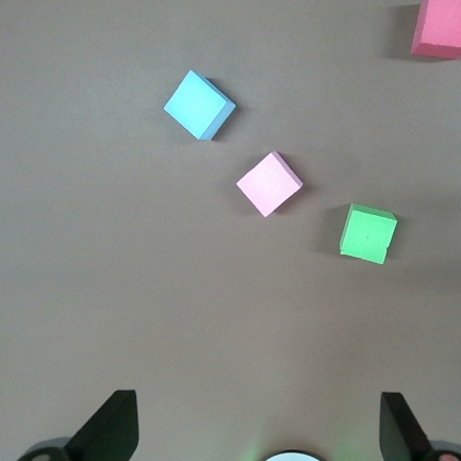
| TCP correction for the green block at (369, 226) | 4.8 in to the right and 2.9 in up |
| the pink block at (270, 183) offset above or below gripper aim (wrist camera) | 5.1 in up |
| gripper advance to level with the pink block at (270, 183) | 15.3 in |
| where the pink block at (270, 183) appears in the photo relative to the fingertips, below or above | above |
